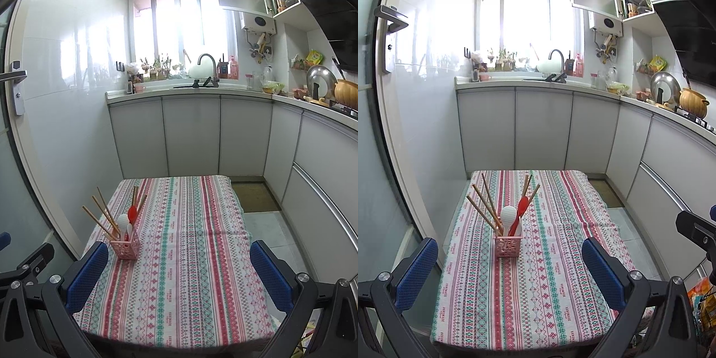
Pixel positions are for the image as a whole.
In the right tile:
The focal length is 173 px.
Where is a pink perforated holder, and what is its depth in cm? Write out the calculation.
Position in the image: (507, 246)
Edge pixels: (495, 246), (520, 246)
Span in the image = 520 − 495 = 25 px
Actual span ≈ 6.9 cm
Depth = focal length × actual span ÷ span in the image = 173 × 6.9 ÷ 25 = 47.7 cm
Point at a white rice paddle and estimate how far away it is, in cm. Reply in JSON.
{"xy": [508, 218], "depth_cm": 46.5}
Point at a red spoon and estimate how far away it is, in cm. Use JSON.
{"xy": [520, 211], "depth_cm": 45.1}
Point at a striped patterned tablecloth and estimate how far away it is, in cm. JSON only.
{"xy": [544, 281], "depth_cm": 42.1}
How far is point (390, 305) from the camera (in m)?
0.046
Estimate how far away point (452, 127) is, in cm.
101.6
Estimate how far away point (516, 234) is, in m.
0.457
